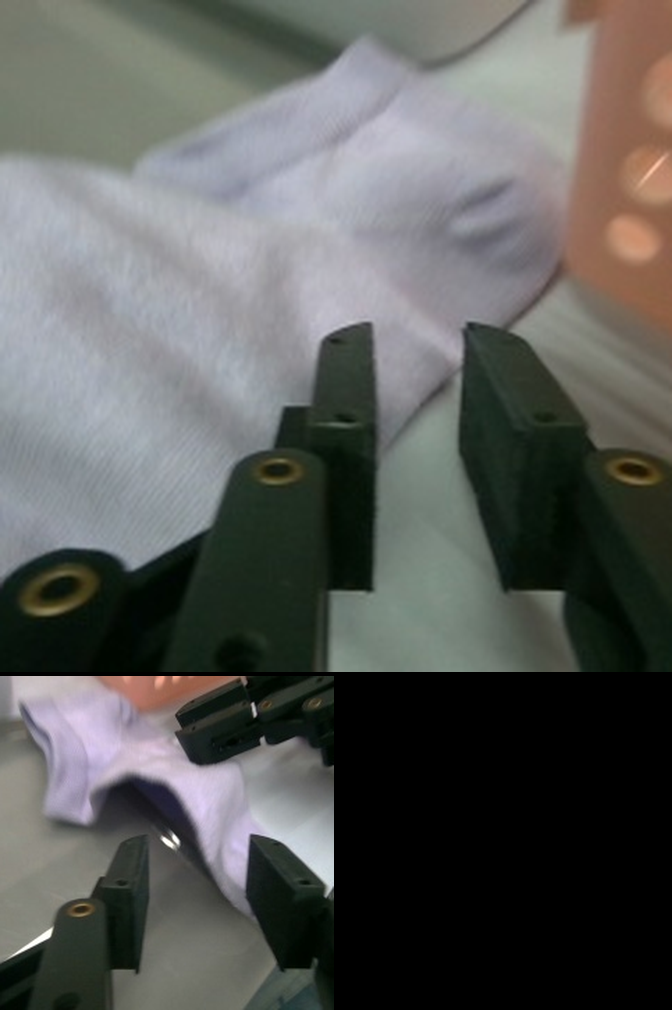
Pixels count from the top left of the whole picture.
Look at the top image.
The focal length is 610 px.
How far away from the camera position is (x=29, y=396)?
0.087 meters

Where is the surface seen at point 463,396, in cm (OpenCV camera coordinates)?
(2.0, 0.9, 9.3)

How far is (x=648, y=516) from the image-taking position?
0.194 ft

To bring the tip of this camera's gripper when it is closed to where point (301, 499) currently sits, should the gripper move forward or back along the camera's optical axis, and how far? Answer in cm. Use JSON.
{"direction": "back", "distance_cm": 5.0}

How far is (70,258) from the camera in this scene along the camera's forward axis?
3.67 inches

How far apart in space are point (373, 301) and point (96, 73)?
0.446ft

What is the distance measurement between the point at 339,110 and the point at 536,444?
93mm

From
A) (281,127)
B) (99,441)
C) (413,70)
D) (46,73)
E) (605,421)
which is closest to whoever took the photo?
(99,441)

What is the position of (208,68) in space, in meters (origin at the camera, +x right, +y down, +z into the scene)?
(-0.037, -0.079, 0.180)

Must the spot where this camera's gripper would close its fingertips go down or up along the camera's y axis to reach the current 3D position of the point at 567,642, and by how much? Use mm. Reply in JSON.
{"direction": "down", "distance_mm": 39}

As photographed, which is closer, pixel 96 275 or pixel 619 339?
pixel 96 275

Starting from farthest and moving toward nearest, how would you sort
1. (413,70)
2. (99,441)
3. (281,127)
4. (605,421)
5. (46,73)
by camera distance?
(46,73)
(413,70)
(281,127)
(605,421)
(99,441)

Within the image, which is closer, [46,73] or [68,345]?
[68,345]

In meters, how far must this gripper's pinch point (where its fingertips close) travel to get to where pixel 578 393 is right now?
0.032

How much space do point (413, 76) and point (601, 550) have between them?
0.435ft

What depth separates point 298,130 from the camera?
130 mm

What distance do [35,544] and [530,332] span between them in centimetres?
9.4

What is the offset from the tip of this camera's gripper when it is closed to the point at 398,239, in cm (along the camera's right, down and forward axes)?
(-0.3, -2.6, 0.0)

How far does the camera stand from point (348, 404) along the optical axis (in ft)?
0.245

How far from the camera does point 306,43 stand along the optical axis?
0.574ft

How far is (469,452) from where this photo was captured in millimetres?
96

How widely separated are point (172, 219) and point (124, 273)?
0.047 feet

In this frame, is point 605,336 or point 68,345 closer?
point 68,345

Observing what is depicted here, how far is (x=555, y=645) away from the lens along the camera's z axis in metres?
0.092

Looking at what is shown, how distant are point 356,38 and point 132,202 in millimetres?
90

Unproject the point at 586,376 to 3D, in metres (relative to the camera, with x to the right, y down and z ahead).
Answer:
(0.048, 0.008, 0.114)

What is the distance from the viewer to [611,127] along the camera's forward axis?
0.086 m
